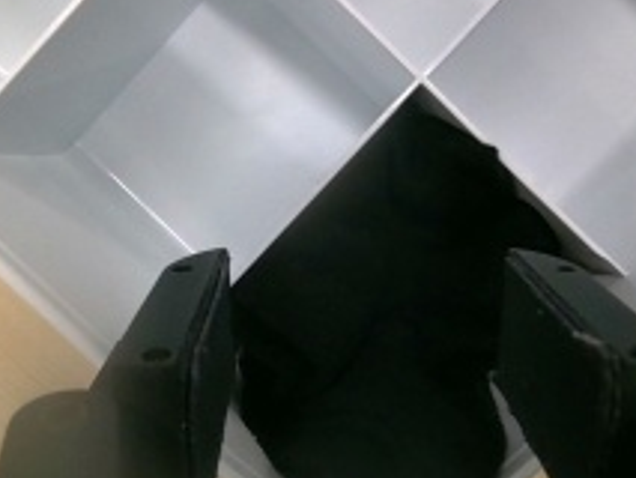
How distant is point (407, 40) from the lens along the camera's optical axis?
18.3 centimetres

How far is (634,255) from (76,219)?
0.125m

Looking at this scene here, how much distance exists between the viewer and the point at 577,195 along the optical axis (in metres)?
0.185

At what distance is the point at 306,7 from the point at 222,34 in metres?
0.038

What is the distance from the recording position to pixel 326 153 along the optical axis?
0.184 meters

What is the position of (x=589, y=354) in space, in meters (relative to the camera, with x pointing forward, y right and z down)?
(0.071, 0.030, 0.013)

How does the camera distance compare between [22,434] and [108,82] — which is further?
[108,82]

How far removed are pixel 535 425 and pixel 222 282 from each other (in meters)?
0.047

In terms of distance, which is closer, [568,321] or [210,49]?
[568,321]

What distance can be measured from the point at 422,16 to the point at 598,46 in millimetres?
50

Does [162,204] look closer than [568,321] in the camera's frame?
No

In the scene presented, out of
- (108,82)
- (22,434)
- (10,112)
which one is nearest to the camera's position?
(22,434)

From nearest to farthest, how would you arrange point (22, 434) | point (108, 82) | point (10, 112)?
point (22, 434) < point (10, 112) < point (108, 82)

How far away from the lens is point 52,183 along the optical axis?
15.9cm

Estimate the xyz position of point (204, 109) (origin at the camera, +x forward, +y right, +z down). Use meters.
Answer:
(0.184, -0.032, -0.037)

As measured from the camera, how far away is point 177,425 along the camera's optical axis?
69mm

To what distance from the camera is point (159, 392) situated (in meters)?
0.068

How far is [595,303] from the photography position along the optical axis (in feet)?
0.262

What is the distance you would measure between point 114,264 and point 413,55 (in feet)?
0.326

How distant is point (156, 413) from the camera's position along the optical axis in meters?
0.069

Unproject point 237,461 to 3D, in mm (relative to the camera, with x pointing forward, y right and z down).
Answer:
(112, -14, 39)

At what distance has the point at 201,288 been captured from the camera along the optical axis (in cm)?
8.7

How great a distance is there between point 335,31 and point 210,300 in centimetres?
8.7
